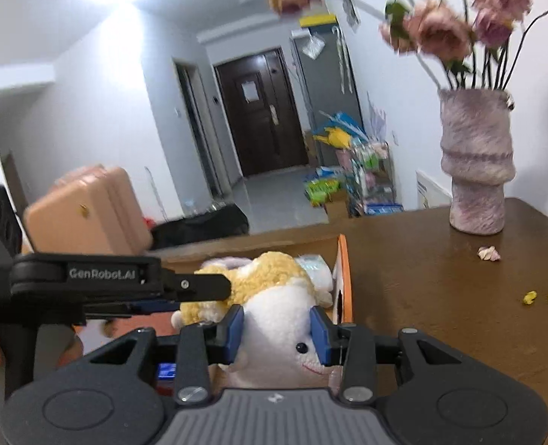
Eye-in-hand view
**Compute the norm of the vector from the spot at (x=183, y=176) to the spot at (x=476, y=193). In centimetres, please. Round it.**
293 cm

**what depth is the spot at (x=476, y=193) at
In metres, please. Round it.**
0.36 m

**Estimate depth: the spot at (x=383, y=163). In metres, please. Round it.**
1.82 m

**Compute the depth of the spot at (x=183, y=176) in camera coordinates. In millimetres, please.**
2941 mm

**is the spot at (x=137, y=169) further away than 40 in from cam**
yes

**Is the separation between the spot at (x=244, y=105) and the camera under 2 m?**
no

